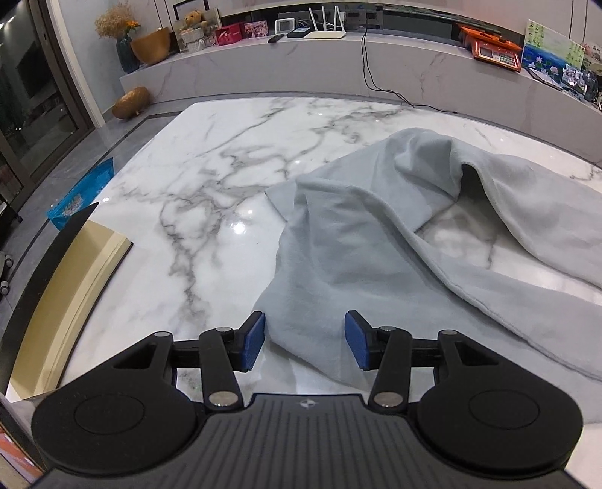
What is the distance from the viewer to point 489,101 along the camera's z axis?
0.972 m

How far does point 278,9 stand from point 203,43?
1.720 ft

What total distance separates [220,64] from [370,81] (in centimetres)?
84.7

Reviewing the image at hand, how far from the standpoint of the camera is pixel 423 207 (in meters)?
0.213

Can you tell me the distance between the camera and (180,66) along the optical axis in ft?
4.459

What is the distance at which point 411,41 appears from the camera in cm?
99.2

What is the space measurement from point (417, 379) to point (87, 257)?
0.954 feet

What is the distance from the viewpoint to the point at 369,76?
3.710ft

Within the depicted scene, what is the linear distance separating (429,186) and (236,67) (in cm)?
152.4

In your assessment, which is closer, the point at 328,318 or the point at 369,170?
the point at 328,318

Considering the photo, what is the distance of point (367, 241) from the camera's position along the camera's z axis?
0.190 metres

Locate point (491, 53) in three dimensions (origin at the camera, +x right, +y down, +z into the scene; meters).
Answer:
(0.817, -0.868, 0.798)

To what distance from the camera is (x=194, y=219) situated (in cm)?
24.7

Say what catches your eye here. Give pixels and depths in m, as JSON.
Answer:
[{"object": "open book", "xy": [71, 285], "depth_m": 0.191}, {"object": "white marble table", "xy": [211, 180], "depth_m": 0.280}, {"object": "long marble shelf", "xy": [339, 64], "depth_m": 1.130}, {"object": "light grey sweatshirt", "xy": [361, 240], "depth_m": 0.190}, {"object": "blue packet", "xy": [81, 196], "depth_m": 0.426}]

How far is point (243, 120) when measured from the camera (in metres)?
0.358

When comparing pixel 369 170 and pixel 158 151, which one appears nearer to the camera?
pixel 369 170

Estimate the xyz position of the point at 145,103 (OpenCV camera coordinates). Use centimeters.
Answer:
(-115.0, -105.6, 157.0)

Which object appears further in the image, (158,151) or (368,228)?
(158,151)
